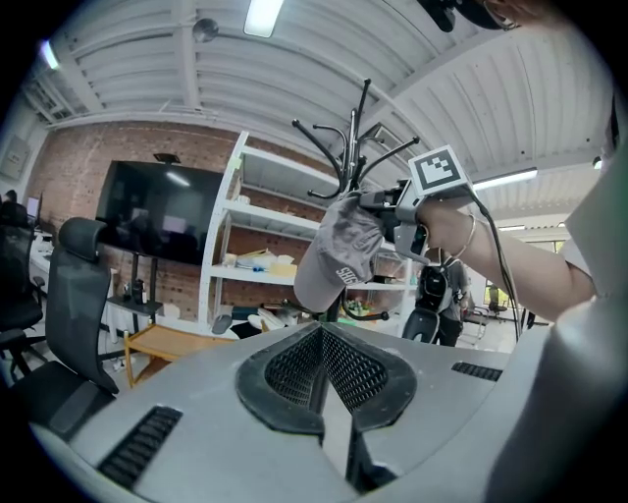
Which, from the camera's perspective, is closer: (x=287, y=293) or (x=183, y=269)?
(x=183, y=269)

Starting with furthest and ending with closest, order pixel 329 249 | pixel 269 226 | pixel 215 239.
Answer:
pixel 269 226 > pixel 215 239 > pixel 329 249

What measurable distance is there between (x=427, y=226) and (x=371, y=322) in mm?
1513

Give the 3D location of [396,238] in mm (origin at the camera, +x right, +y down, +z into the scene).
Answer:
(118, -19, 205)

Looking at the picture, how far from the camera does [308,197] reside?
63.15 inches

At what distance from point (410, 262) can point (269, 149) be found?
2191 millimetres

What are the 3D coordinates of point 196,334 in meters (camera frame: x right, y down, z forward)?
(-0.676, 0.470, 0.632)

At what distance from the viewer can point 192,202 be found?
0.852 m

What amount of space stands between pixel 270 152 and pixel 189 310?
194.8 cm

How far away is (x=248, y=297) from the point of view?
1423 mm

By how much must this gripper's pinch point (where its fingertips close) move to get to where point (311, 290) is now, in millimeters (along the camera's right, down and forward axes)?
(-19, 21, 165)

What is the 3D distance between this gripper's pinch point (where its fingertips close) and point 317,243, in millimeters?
168

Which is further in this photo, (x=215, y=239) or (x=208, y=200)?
(x=208, y=200)

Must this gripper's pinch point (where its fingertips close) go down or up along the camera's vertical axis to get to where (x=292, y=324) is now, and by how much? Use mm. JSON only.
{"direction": "down", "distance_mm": 539}

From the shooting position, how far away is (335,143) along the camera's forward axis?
1.848 m

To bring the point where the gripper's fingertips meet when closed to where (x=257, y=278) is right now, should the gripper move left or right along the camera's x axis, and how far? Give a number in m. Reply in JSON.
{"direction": "left", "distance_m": 0.378}

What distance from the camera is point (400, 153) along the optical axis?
60.13 inches

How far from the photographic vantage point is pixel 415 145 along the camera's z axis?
1.549 meters

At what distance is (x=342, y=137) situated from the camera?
1.449ft

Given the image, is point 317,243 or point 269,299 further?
point 269,299

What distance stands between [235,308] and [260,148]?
173.9 cm

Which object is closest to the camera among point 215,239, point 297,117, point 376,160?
point 376,160

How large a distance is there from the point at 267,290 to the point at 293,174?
46.11 inches

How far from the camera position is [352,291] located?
76.08 inches

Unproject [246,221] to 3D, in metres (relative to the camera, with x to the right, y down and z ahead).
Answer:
(-0.625, -0.260, 1.230)

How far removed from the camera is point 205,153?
48.05 inches

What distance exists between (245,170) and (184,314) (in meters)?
1.503
